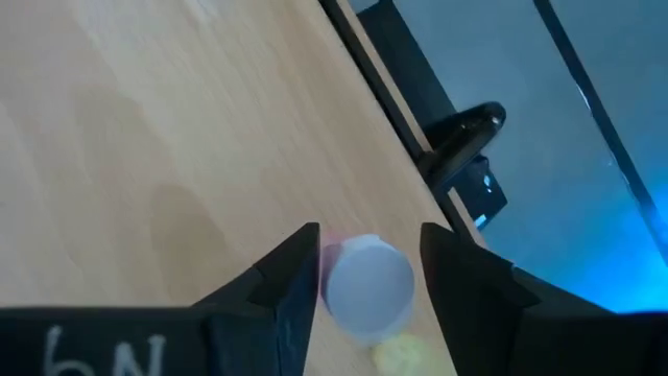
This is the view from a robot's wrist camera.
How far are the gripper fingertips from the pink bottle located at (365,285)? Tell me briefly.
Something like 0.018 m.
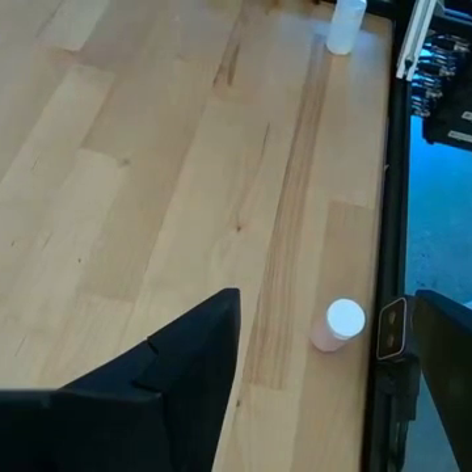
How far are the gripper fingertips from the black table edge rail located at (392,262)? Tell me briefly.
Something like 0.288 m.
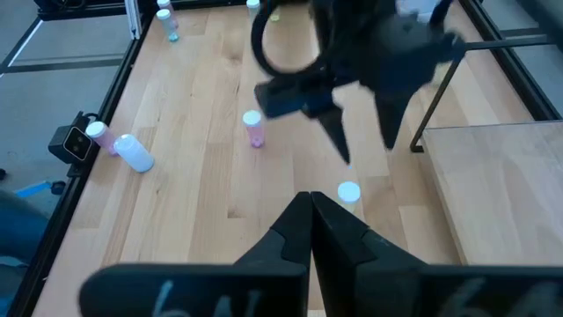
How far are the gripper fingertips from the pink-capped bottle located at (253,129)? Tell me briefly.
Something like 0.320 m.
